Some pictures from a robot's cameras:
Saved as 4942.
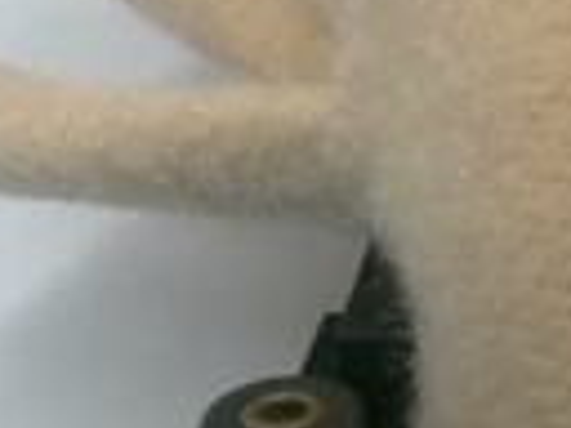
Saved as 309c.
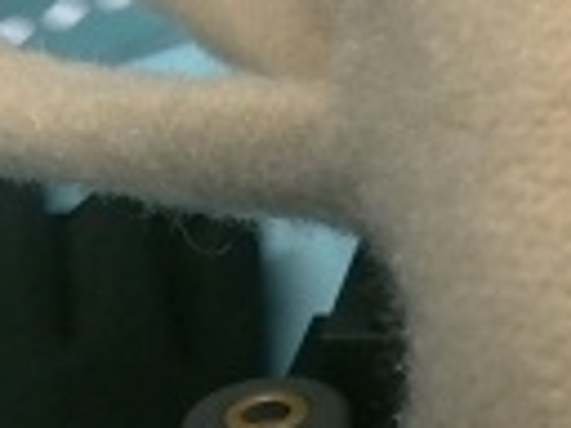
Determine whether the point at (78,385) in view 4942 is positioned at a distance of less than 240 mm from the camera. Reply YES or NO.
YES
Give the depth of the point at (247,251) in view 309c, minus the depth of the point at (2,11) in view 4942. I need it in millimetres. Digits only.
61
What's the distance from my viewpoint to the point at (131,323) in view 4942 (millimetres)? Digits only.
148
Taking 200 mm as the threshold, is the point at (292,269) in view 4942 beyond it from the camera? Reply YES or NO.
NO
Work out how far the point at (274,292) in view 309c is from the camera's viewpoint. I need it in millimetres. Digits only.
233
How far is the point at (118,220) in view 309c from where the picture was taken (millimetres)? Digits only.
238
